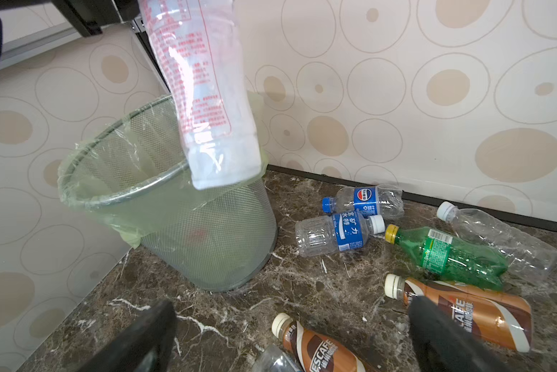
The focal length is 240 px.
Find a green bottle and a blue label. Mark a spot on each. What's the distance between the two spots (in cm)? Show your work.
Green bottle: at (464, 262), depth ≈ 34.6 cm
Blue label: at (346, 222), depth ≈ 42.7 cm
Difference across the image ≈ 15.5 cm
Depth difference = 42.7 - 34.6 = 8.1 cm
Total distance = √(difference across the image² + depth difference²) = √(15.5² + 8.1²) = 17.5 cm
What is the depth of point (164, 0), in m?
0.132
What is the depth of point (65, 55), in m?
0.503
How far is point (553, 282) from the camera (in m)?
0.347
